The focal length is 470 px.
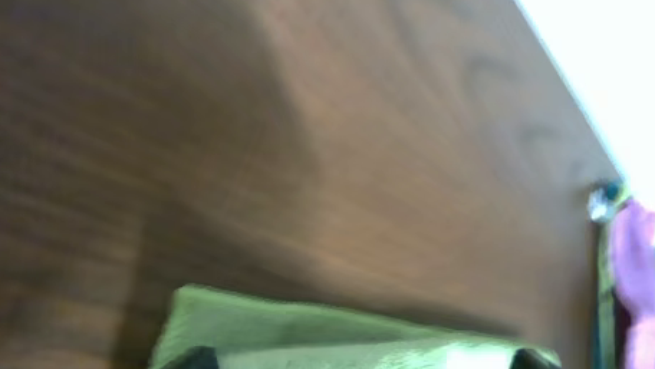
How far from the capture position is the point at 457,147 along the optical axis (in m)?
0.28

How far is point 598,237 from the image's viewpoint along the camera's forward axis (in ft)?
1.78

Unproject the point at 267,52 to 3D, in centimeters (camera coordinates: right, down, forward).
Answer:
(-2.2, -4.9, 17.7)

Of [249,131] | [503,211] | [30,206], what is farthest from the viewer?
[503,211]

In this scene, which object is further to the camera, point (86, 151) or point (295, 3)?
point (295, 3)

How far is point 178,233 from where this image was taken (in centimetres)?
14.8

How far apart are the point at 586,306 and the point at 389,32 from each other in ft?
1.41

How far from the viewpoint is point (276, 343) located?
6.54 inches

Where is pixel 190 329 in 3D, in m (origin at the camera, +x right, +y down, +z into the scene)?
(-0.043, 0.046, 0.148)

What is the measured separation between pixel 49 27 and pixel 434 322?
0.728ft

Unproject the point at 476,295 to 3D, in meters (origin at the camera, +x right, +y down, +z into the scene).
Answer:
(0.098, 0.073, 0.298)

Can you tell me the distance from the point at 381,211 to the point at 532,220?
8.28 inches

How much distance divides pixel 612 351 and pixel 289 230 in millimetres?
512

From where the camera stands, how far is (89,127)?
0.13 m

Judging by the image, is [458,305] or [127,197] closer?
[127,197]

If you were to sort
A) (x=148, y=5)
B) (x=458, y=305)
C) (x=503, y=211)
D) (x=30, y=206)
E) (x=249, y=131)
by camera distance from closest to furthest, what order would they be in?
(x=30, y=206) < (x=148, y=5) < (x=249, y=131) < (x=458, y=305) < (x=503, y=211)

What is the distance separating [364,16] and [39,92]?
0.473ft

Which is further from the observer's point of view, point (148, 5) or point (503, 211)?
point (503, 211)

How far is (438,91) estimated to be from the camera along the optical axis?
0.885ft

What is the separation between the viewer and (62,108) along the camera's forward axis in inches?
4.96

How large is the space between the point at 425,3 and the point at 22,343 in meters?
0.24

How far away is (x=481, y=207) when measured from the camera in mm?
308

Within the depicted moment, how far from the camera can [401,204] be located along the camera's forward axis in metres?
0.24
